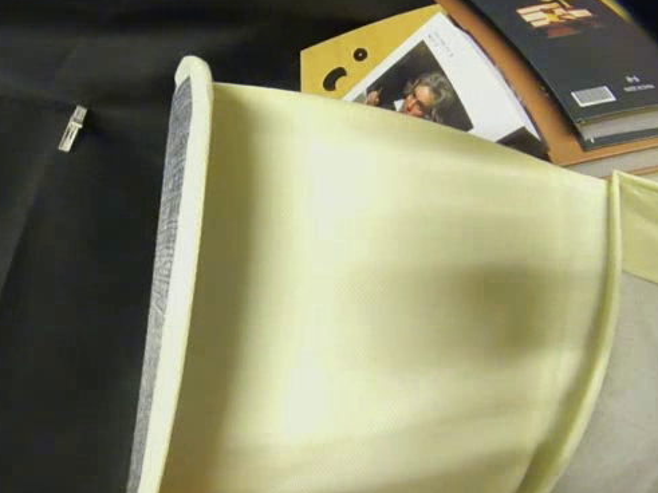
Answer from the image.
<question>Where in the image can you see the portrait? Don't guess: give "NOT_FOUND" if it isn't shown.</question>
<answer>x=441, y=87</answer>
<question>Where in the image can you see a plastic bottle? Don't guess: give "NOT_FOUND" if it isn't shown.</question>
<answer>NOT_FOUND</answer>
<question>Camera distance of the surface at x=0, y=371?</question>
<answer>54.2 centimetres</answer>
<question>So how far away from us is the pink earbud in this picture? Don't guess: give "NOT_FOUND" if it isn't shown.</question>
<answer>NOT_FOUND</answer>
